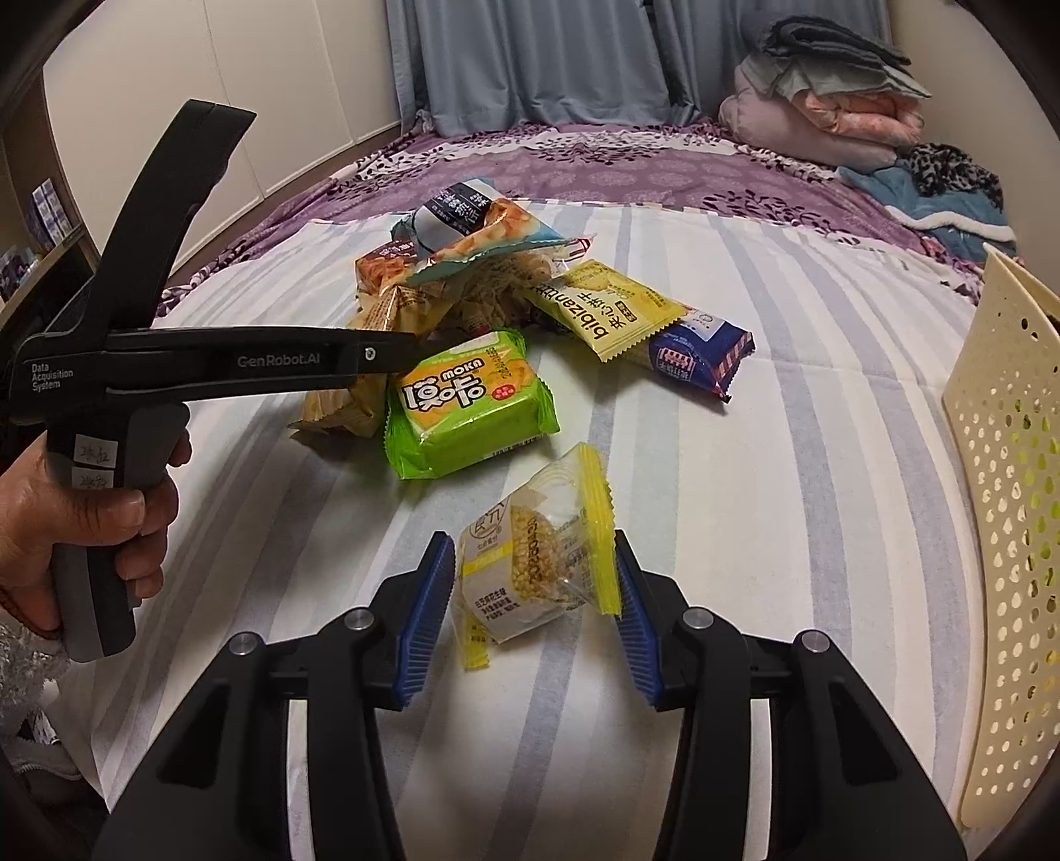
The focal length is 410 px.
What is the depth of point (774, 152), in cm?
81.2
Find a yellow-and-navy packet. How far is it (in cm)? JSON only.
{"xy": [610, 312], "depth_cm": 18.4}
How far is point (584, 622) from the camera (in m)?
0.13
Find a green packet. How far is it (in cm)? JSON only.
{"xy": [464, 405], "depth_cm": 16.4}
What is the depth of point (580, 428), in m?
0.18
